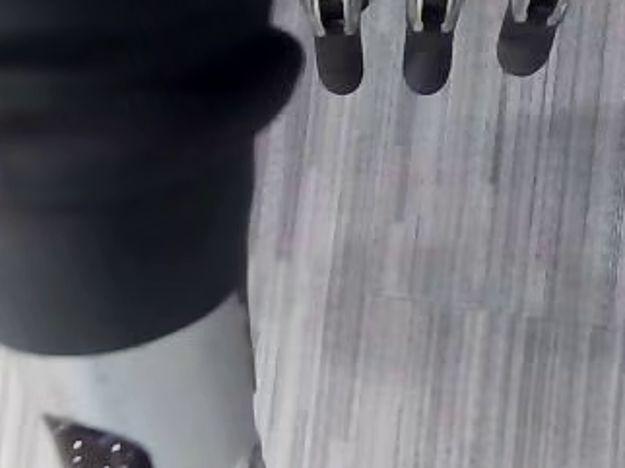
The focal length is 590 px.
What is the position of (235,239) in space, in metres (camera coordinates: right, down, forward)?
(-0.009, 0.001, 0.069)

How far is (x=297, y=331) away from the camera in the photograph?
2.421ft

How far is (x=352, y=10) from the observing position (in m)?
0.14

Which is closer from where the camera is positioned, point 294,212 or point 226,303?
point 226,303

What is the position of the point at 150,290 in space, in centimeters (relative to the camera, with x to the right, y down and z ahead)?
(-1.7, 0.6, 6.3)

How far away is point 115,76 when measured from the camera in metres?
0.05

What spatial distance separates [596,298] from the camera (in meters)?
0.54

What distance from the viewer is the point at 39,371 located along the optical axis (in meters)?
0.07

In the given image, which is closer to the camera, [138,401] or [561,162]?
[138,401]

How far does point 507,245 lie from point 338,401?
0.27 metres

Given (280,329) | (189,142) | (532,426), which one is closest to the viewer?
(189,142)

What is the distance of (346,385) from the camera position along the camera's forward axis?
0.69 meters

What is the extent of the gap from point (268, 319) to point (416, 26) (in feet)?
2.08

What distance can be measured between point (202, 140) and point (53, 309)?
0.075ft

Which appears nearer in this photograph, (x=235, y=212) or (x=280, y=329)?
(x=235, y=212)

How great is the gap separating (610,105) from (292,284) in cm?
42.2

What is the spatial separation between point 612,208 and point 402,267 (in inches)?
9.02

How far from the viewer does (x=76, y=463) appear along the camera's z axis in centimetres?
7.2

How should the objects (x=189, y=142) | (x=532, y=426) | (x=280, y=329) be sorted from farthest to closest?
(x=280, y=329) > (x=532, y=426) > (x=189, y=142)

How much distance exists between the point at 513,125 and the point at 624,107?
10.8 cm

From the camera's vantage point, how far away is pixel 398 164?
68.2 cm

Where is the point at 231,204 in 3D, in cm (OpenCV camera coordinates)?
(-0.9, -0.3, 6.6)

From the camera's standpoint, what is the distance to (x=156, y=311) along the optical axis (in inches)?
2.56
